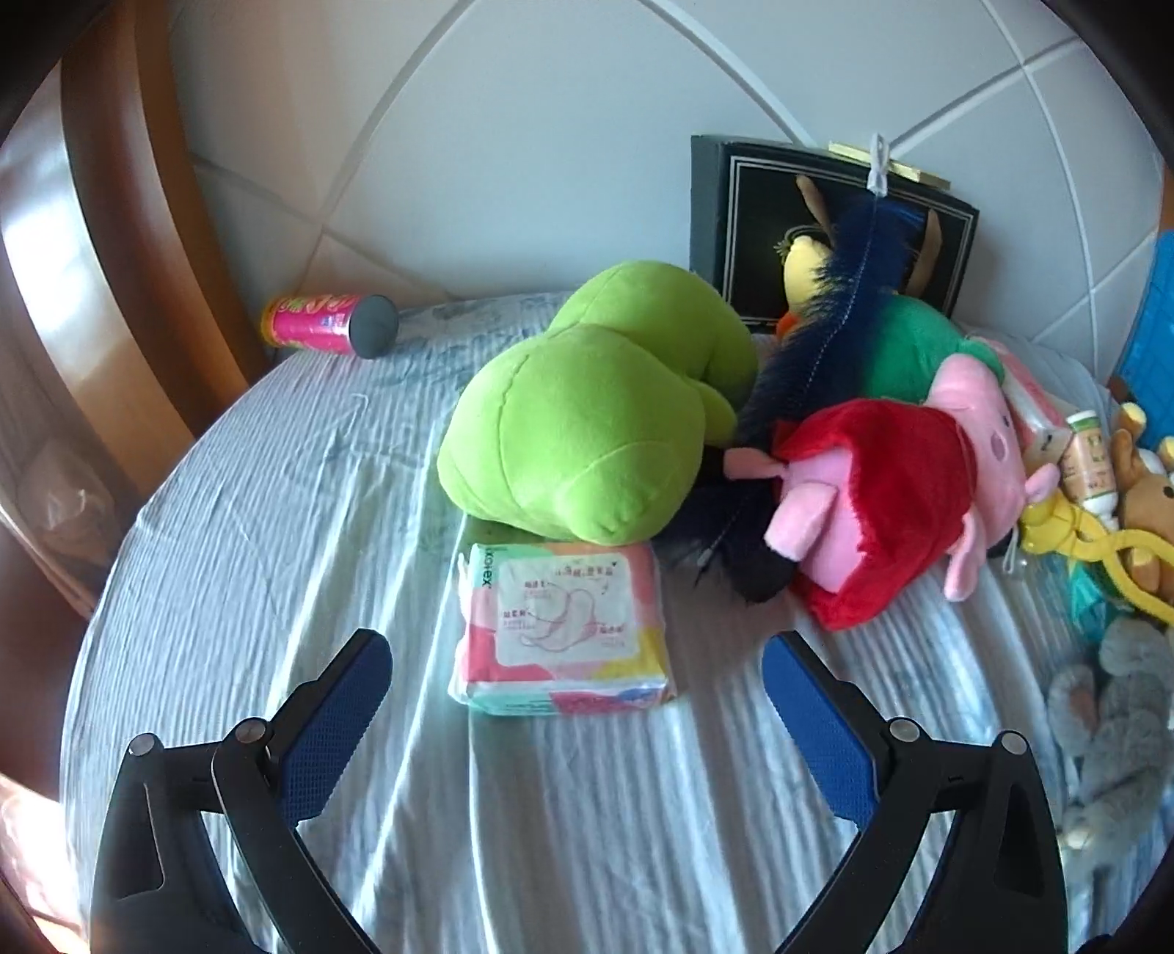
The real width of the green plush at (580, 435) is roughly 0.104 m.
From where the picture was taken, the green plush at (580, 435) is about 0.176 m away.
